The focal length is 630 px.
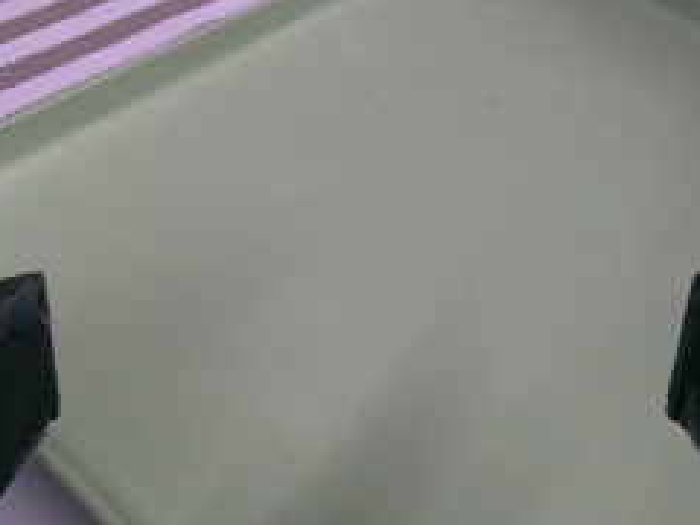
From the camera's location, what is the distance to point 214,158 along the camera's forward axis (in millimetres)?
203

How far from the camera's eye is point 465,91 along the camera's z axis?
0.855 ft

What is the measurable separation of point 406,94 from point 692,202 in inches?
4.59

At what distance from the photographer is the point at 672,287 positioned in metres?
0.218

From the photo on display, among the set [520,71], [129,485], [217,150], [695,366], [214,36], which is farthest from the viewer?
[520,71]

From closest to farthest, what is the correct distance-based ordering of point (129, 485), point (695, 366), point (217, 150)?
point (695, 366) → point (129, 485) → point (217, 150)

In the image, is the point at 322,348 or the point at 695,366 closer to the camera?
the point at 695,366

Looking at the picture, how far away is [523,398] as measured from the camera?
17.6 cm

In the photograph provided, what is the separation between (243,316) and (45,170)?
77 mm

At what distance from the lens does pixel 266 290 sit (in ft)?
0.581

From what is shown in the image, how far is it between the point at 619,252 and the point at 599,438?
7.5 cm

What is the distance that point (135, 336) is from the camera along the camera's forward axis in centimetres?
15.8

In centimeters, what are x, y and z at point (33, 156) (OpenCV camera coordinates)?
(-9.6, -3.2, 18.4)

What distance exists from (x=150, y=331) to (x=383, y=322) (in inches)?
2.52

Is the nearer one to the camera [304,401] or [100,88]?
[304,401]

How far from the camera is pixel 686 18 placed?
0.348 metres

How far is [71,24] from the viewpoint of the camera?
233 mm

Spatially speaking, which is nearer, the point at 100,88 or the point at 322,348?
the point at 322,348

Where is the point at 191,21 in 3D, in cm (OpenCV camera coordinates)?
(-6.5, -9.8, 25.0)

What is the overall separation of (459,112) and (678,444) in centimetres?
13.9

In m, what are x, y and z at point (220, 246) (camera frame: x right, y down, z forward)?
(-0.038, -0.005, 0.182)

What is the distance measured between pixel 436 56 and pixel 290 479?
19.3 cm

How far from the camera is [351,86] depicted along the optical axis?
0.244 metres
